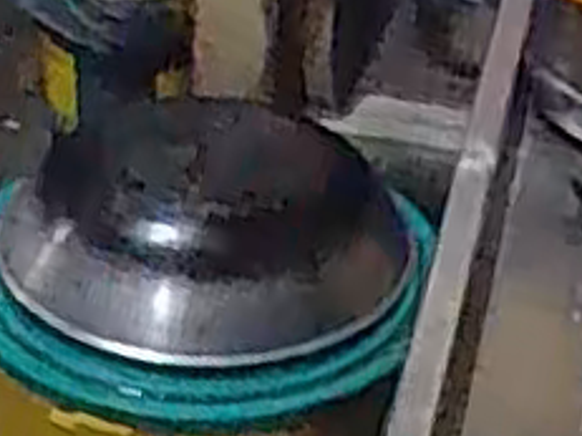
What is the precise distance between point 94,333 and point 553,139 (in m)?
0.41

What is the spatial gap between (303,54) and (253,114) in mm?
1031

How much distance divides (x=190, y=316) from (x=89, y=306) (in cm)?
8.5

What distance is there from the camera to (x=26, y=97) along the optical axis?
2.20 metres

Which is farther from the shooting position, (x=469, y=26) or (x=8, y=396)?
(x=469, y=26)

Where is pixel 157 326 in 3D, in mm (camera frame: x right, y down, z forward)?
(-108, 87, 1216)

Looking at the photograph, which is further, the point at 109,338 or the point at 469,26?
the point at 469,26

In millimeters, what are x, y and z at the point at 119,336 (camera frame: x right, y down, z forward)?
(-140, 96, 1225)

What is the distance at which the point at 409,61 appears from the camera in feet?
7.84

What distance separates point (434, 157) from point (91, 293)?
103.9 cm

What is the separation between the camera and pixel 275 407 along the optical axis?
3.940 ft

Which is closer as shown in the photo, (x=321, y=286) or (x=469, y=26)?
(x=321, y=286)

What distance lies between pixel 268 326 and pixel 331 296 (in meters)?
0.08

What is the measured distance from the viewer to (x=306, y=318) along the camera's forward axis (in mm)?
1263

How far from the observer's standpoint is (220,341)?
1.21 m

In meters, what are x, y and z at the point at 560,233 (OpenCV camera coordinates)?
(0.183, 0.010, 1.044)

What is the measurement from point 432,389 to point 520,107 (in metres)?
0.35

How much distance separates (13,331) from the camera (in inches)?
48.93

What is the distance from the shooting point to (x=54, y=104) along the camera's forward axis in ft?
7.14

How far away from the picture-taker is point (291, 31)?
95.36 inches

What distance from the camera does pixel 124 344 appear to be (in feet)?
4.00
